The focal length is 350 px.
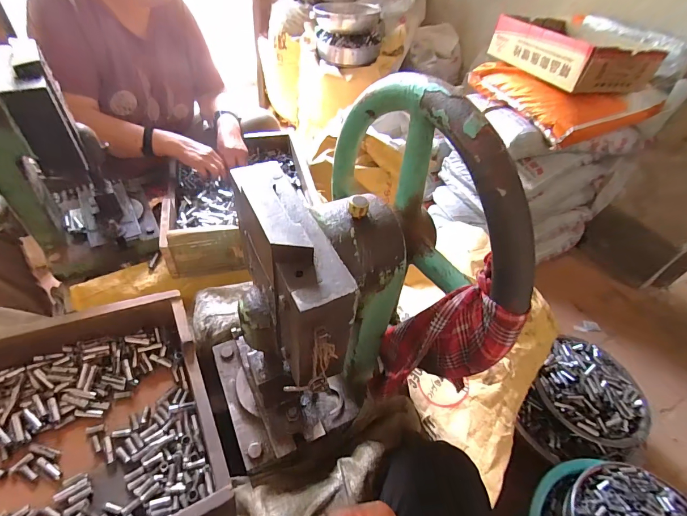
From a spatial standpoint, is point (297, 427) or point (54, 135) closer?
point (297, 427)

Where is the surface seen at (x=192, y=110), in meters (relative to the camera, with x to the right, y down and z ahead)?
(-0.478, -0.466, 1.101)

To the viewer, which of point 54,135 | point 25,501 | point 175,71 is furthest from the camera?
point 175,71

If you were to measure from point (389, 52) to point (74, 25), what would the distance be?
1.217 meters

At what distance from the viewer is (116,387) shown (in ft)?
1.808

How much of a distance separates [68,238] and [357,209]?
2.423 feet

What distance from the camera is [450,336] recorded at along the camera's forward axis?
0.371m

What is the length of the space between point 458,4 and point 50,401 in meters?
2.047

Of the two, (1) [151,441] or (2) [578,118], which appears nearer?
(1) [151,441]

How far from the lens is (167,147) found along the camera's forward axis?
886mm

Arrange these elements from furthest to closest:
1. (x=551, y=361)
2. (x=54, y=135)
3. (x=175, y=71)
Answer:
(x=175, y=71) > (x=551, y=361) > (x=54, y=135)

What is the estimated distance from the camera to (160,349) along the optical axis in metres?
0.599

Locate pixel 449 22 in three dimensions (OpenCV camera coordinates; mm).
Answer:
(519, -1146, 1712)

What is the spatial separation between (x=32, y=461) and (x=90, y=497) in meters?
0.098

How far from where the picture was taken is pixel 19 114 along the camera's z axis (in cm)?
53.1

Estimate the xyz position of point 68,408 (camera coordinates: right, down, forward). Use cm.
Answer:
(-41.1, 22.6, 51.4)

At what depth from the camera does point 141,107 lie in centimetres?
97.1

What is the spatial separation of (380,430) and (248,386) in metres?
0.220

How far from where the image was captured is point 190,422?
0.538 m

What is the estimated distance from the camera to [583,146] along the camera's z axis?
3.691ft

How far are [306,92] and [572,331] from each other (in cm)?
159.2

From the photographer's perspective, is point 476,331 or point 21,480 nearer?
point 476,331

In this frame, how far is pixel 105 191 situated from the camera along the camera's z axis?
0.766m
